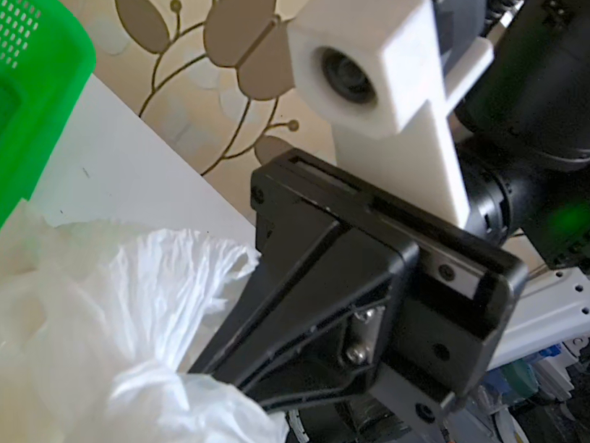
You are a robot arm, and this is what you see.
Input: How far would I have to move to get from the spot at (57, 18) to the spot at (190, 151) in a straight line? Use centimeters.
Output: 30.4 cm
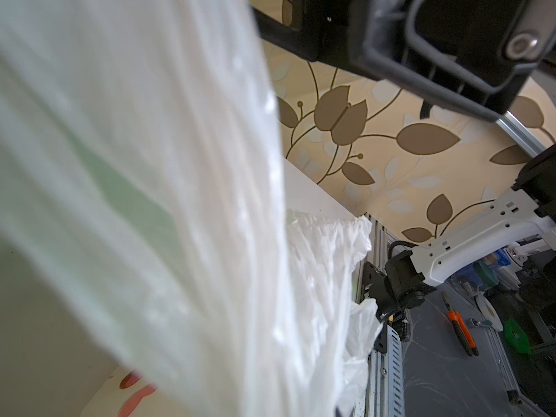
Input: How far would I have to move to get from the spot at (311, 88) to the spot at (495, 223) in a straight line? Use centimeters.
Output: 51.5 cm
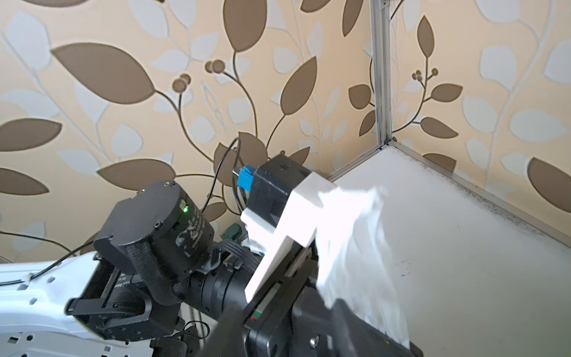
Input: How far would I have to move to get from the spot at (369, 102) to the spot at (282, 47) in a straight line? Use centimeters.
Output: 34.5 cm
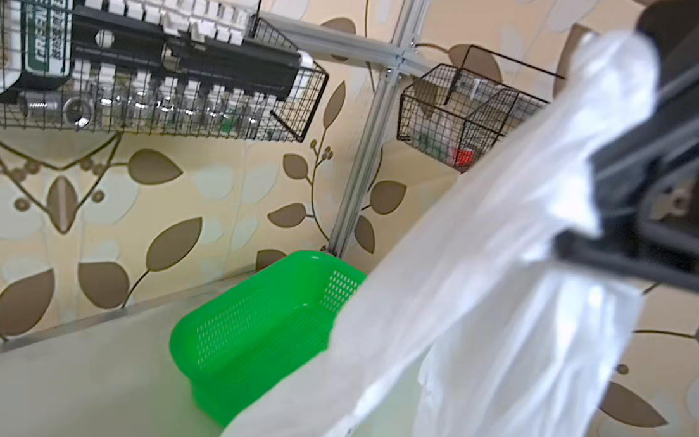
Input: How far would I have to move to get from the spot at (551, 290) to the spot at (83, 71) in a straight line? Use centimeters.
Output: 38.3 cm
